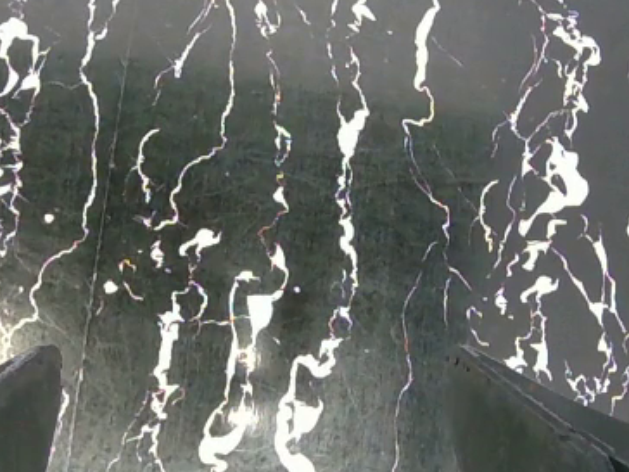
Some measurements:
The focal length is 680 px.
* **pixel (595, 99) depth estimate:** 41cm
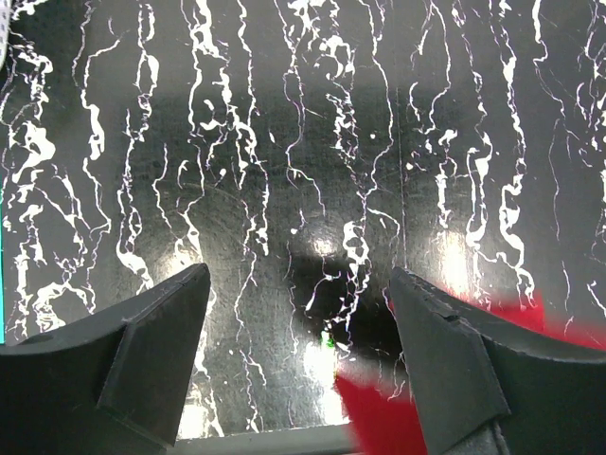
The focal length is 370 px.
* **pixel (518, 226) depth estimate:** 39cm
